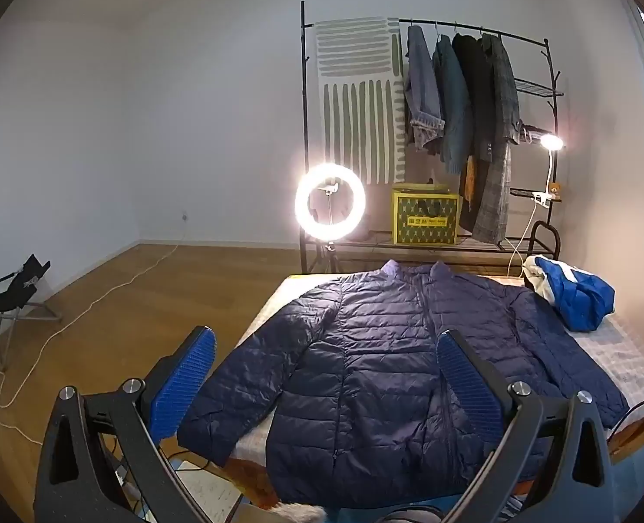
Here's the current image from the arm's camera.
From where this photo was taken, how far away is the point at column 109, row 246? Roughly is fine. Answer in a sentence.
The point at column 109, row 246 sits 1.9 meters from the camera.
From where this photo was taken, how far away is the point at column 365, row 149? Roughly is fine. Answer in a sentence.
The point at column 365, row 149 sits 1.3 meters from the camera.
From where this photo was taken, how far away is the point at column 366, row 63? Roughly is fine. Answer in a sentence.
The point at column 366, row 63 sits 1.1 meters from the camera.
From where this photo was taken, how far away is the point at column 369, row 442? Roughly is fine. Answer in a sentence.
The point at column 369, row 442 sits 0.3 meters from the camera.
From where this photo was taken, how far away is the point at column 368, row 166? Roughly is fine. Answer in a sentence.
The point at column 368, row 166 sits 1.3 meters from the camera.
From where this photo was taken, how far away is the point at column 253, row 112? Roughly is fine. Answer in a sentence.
The point at column 253, row 112 sits 1.6 meters from the camera.
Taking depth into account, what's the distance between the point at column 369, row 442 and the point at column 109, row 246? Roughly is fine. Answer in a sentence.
Taking depth into account, the point at column 369, row 442 and the point at column 109, row 246 are 2.6 meters apart.
